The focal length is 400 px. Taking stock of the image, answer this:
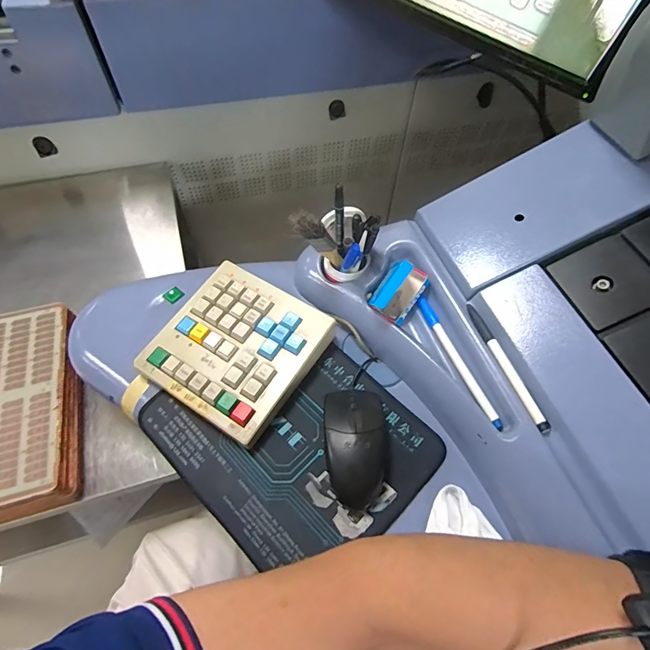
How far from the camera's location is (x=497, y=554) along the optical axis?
251 mm

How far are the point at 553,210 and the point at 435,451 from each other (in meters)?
0.268

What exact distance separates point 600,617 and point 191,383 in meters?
0.353

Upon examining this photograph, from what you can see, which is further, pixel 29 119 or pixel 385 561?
pixel 29 119

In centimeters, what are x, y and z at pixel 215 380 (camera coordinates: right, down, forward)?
(-11.1, 5.6, 40.7)

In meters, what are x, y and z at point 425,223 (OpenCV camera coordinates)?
(0.114, -0.114, 0.455)

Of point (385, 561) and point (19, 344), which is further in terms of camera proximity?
point (19, 344)

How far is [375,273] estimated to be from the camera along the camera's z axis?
448mm

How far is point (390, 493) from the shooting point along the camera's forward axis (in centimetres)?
37.5

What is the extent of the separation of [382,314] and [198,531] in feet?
1.255

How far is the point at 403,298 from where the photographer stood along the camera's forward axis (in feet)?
1.442

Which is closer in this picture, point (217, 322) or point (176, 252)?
point (217, 322)

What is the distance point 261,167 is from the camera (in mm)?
869

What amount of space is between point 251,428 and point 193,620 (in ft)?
0.619

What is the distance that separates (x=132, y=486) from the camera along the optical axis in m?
0.481

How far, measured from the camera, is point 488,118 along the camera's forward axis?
892 millimetres

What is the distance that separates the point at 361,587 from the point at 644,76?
1.475 feet

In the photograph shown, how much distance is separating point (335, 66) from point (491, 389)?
623 mm

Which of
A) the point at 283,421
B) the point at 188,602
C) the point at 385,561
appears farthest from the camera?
the point at 283,421

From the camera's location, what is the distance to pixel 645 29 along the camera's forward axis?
0.323m

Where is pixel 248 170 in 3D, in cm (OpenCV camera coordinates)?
(-16.4, -33.1, 86.7)

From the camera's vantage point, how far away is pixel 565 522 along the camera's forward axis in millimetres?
325

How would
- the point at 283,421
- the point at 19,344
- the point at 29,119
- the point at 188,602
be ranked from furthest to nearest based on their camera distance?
the point at 29,119, the point at 19,344, the point at 283,421, the point at 188,602
